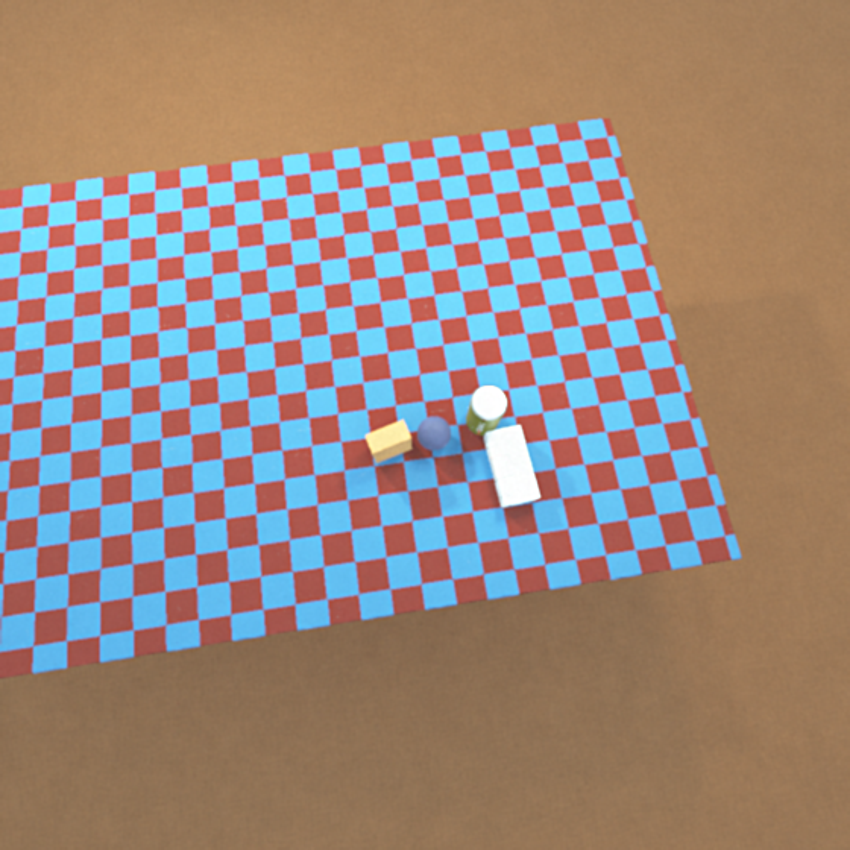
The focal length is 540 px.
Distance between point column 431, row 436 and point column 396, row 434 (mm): 72
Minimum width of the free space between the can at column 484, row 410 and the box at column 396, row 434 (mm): 122
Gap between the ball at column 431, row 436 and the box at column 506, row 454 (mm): 68
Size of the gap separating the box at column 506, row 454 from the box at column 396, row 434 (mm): 147
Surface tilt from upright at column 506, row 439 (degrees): 90
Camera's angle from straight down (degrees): 16
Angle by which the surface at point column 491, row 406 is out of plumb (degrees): 90
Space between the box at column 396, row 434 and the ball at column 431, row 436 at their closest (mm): 17
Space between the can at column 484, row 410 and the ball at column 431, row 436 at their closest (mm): 39
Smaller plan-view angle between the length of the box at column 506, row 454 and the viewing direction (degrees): 15
